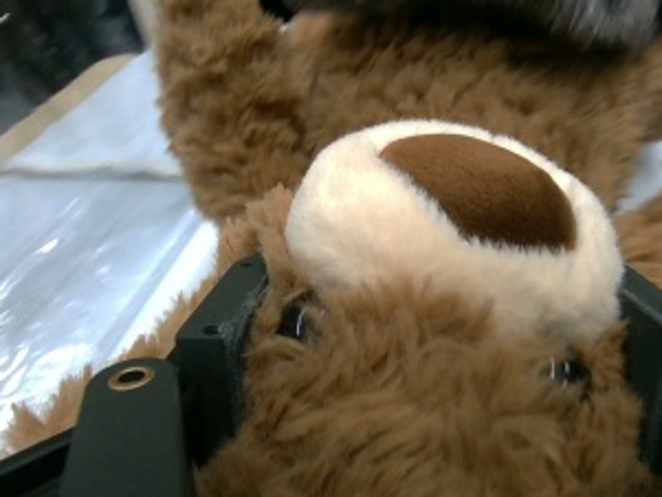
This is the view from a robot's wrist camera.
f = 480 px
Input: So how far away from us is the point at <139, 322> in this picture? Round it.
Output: About 25 centimeters
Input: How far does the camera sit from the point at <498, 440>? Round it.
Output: About 7 centimeters
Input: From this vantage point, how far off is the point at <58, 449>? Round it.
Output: About 7 centimeters
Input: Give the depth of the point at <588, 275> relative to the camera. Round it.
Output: About 8 centimeters
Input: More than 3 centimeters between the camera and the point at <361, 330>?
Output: Yes
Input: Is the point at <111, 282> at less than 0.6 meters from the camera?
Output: Yes
